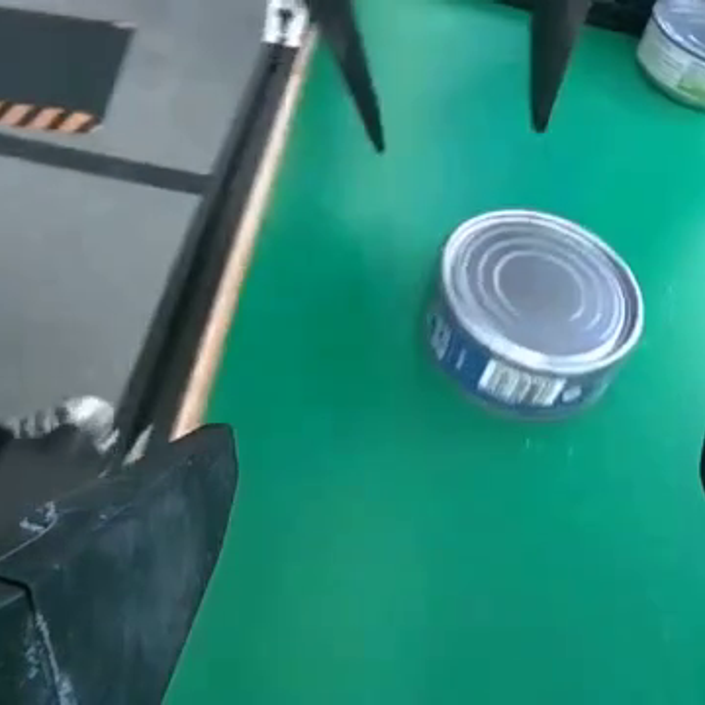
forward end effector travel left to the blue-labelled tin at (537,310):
13.2 cm
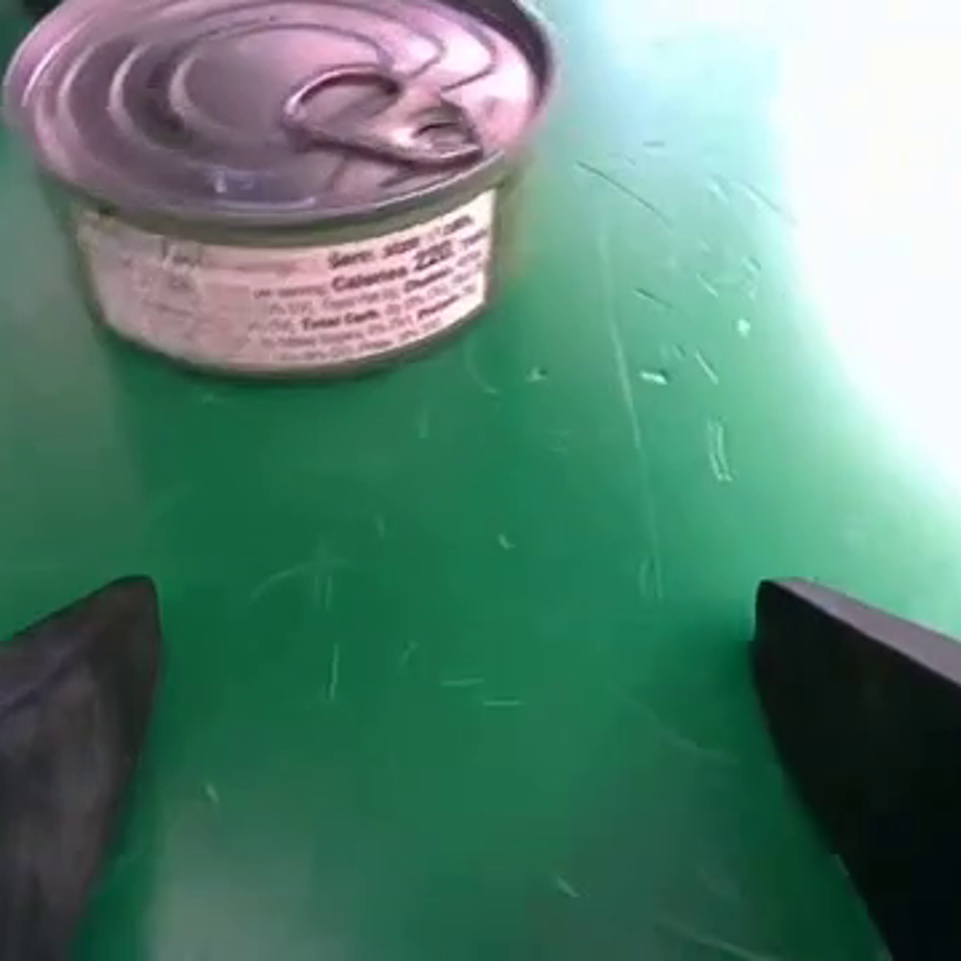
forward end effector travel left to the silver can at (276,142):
3.0 cm
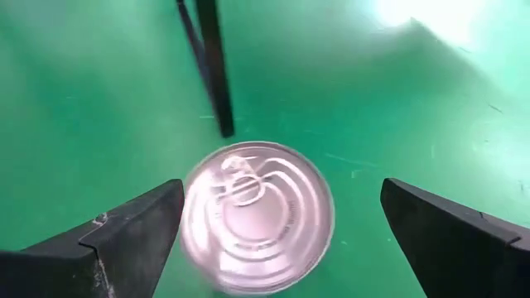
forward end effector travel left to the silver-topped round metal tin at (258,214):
4.5 cm
